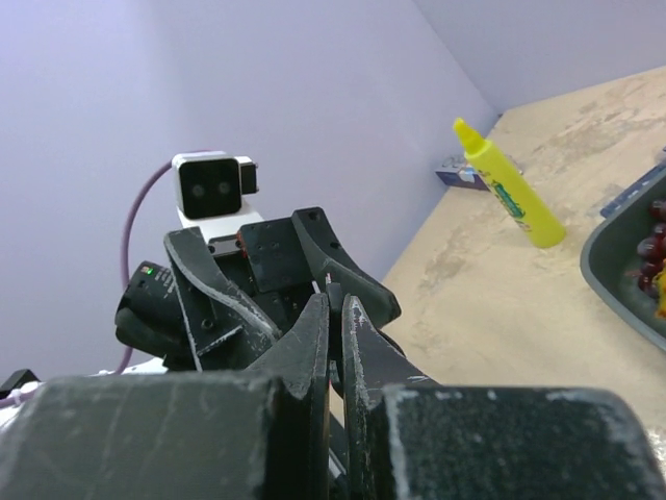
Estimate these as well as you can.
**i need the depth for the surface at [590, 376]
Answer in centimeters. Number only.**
39.0

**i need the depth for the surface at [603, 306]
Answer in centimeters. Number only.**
42.6

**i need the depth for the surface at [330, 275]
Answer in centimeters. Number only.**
24.3

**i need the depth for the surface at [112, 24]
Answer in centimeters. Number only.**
61.8

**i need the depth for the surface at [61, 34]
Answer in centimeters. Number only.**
59.7

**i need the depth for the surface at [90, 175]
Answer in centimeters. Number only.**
62.7

